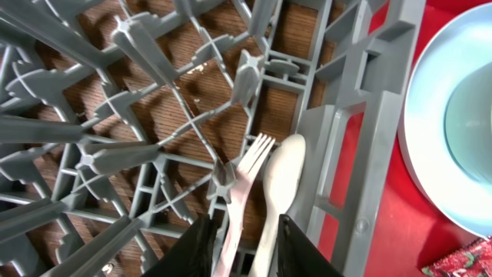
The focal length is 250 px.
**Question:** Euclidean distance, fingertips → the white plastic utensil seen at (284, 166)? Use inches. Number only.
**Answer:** 2.6

